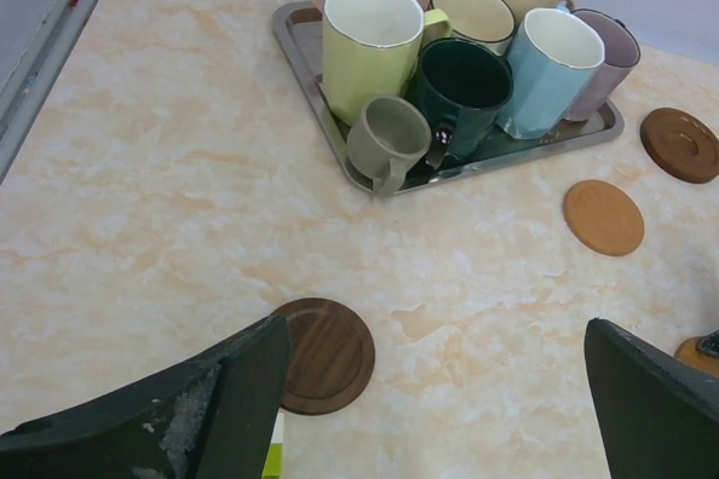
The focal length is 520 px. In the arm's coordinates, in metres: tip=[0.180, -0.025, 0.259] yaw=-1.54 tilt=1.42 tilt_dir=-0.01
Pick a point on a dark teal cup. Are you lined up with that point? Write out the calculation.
Dark teal cup: pixel (461, 84)
Spot straight below the gripper: (336, 475)
Offset right in the picture: about 0.079 m
Offset up in the picture: about 0.346 m
Picture right, in the arm's axes = (cos(yaw), sin(yaw)) = (cos(-1.54), sin(-1.54)) = (0.031, -1.000)
Picture up, in the arm's axes = (-sin(yaw), cos(yaw)) = (1.000, 0.031)
Move = offset right * picture right + offset up * picture up = 0.079 * (0.031, -1.000) + 0.346 * (1.000, 0.031) = (0.348, -0.068) m
New position = tip + move = (0.180, -0.025) + (0.348, -0.068) = (0.528, -0.093) m
Length of the move = sqrt(0.348^2 + (-0.068)^2) = 0.355 m
Lined up (within 0.02 m)? 0.355 >= 0.02, so no
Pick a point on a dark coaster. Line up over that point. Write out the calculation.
Dark coaster: pixel (333, 346)
Spot straight below the gripper: (336, 475)
Offset right in the picture: about -0.011 m
Offset up in the picture: about 0.089 m
Picture right, in the arm's axes = (cos(yaw), sin(yaw)) = (cos(-1.54), sin(-1.54)) = (0.031, -1.000)
Picture up, in the arm's axes = (-sin(yaw), cos(yaw)) = (1.000, 0.031)
Move = offset right * picture right + offset up * picture up = -0.011 * (0.031, -1.000) + 0.089 * (1.000, 0.031) = (0.089, 0.014) m
New position = tip + move = (0.180, -0.025) + (0.089, 0.014) = (0.269, -0.011) m
Length of the move = sqrt(0.089^2 + 0.014^2) = 0.090 m
Lined up before the move (within 0.02 m)? 0.090 >= 0.02, so no
